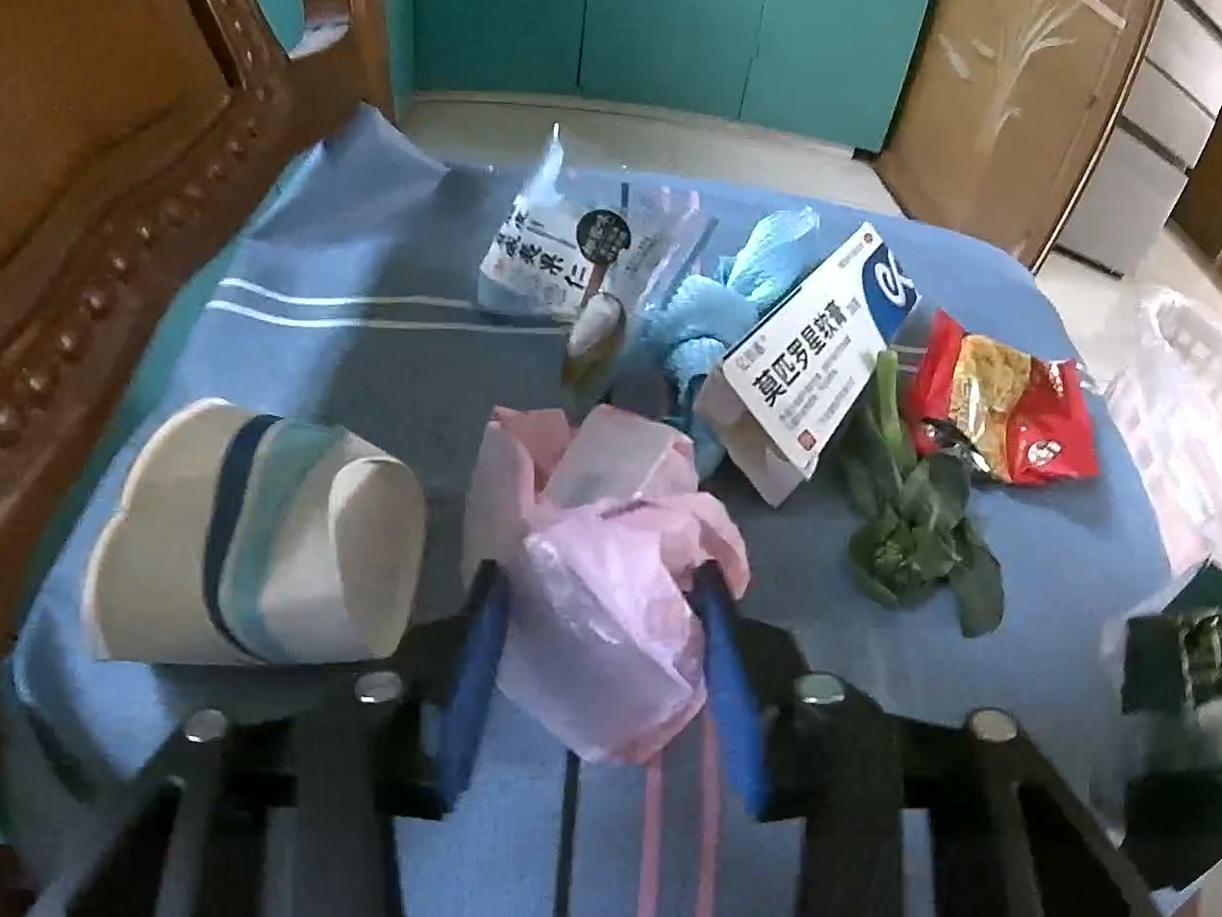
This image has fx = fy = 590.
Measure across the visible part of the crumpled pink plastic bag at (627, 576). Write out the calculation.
True span ≈ 5.0 cm
Endpoints: (512, 604), (745, 548)
Span in pixels = √((745 - 512)² + (604 - 548)²) = 240 px
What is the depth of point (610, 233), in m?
0.18
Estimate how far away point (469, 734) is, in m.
0.08
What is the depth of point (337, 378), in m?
0.20
